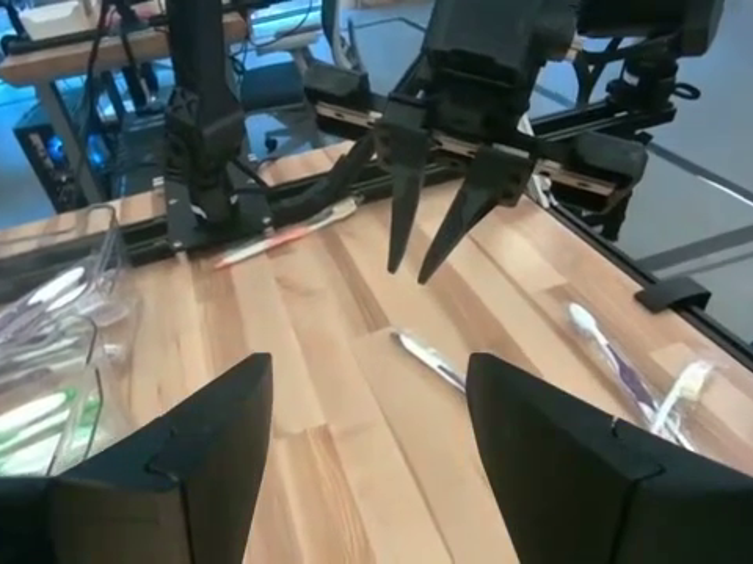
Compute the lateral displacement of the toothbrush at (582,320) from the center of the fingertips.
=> Right: 8.0 in.
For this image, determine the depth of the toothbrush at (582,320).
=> 17.1 in.
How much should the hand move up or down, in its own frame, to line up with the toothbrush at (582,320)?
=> Down: 4.7 in.
